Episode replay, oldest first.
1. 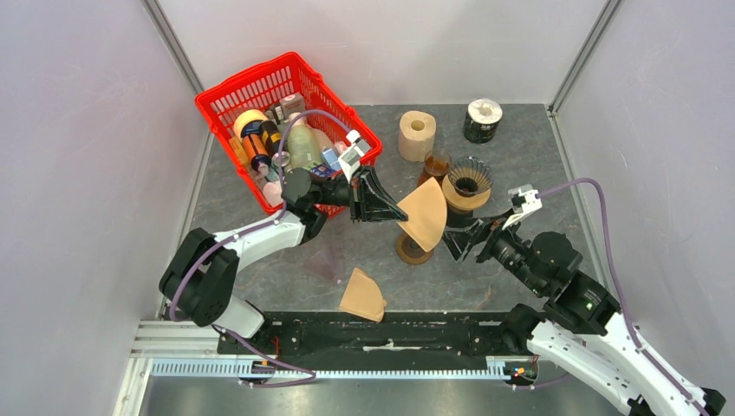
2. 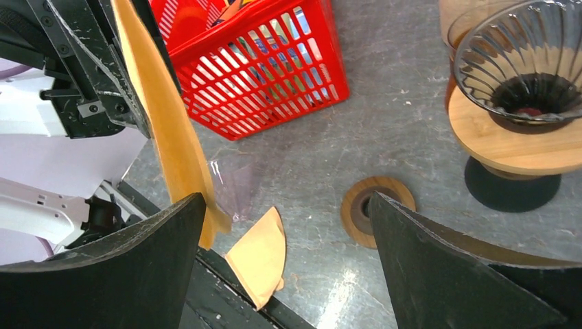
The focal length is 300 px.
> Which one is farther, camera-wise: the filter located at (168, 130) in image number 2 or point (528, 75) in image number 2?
point (528, 75) in image number 2
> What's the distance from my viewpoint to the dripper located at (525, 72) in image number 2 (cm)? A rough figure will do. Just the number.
25
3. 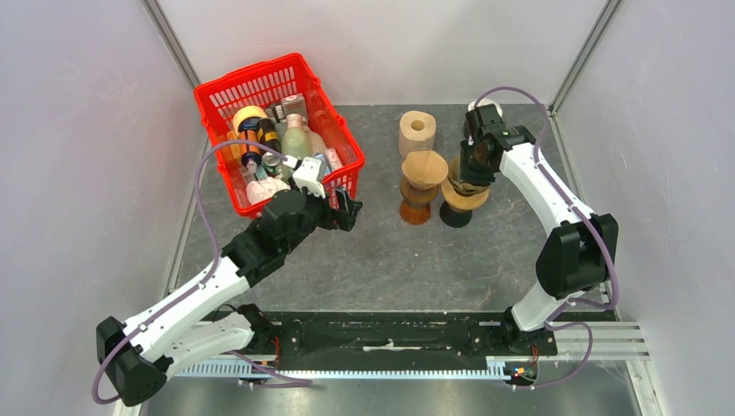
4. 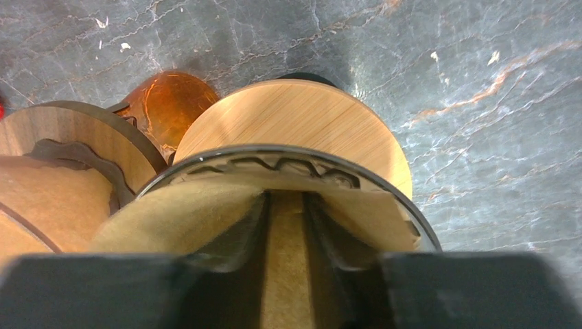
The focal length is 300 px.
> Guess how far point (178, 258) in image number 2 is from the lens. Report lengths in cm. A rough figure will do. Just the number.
11
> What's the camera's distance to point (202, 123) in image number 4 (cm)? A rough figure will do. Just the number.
13
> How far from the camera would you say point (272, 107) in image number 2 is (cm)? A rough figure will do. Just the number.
51
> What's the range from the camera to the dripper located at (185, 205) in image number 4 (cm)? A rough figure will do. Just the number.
9
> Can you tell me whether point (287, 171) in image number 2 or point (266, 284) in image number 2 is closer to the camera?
point (266, 284) in image number 2
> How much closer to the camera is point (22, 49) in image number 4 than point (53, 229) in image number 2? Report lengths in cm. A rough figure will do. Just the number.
16
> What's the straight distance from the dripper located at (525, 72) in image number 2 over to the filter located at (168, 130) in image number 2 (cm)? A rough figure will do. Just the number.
29
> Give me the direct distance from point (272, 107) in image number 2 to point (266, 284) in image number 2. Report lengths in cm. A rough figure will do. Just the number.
28
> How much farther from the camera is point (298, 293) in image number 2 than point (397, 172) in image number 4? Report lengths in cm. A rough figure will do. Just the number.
27
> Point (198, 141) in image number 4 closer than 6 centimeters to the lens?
No
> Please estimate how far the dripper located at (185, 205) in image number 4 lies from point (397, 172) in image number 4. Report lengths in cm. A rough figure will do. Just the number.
9
